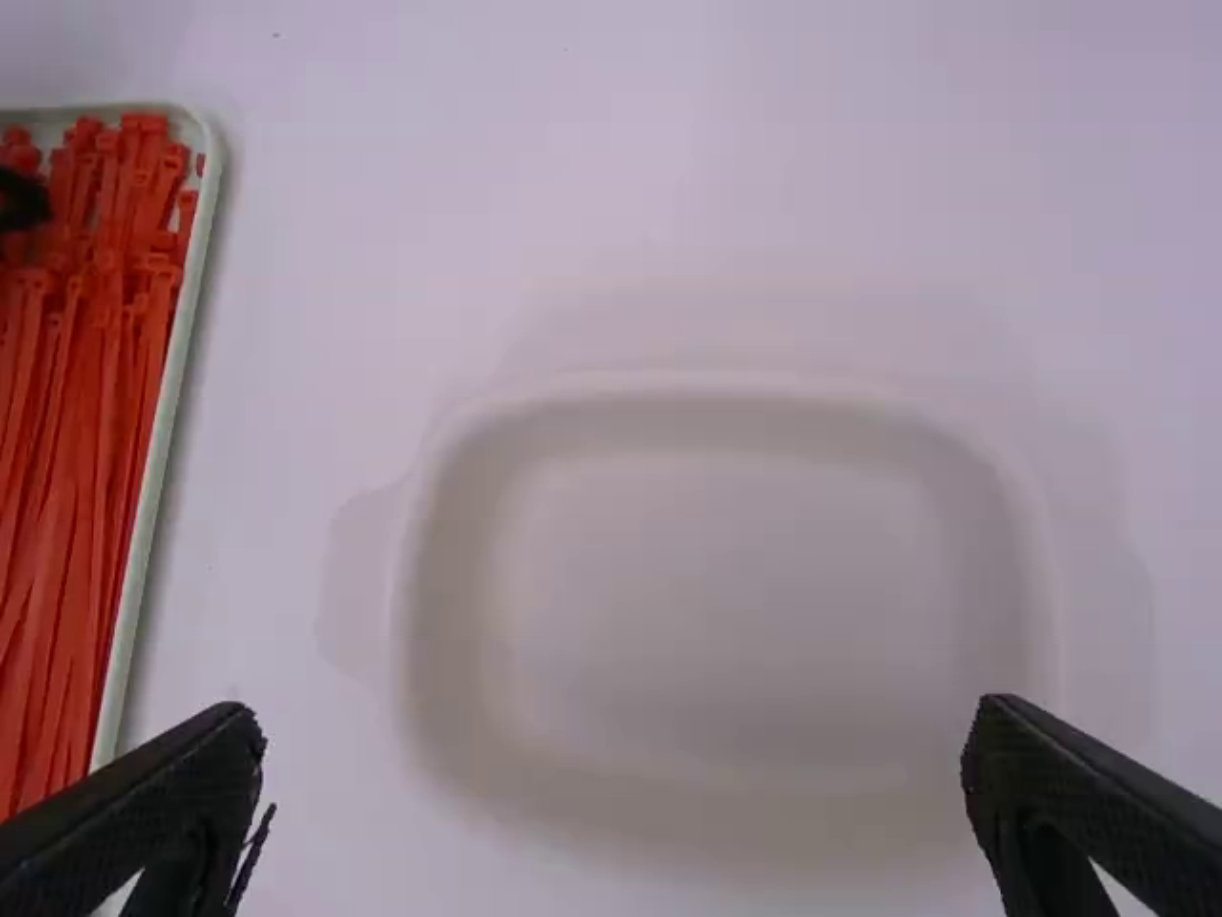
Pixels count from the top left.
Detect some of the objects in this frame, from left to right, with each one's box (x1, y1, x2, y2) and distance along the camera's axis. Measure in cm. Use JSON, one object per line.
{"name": "white tray", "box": [0, 101, 223, 770], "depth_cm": 34.5}
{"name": "red zip tie", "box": [65, 361, 109, 749], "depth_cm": 28.1}
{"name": "red zip tie", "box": [94, 308, 126, 672], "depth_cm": 29.4}
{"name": "red zip tie", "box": [95, 130, 120, 246], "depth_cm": 32.7}
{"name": "red zip tie", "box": [176, 189, 199, 266], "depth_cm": 31.9}
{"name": "white plastic container", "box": [399, 373, 1056, 864], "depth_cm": 25.2}

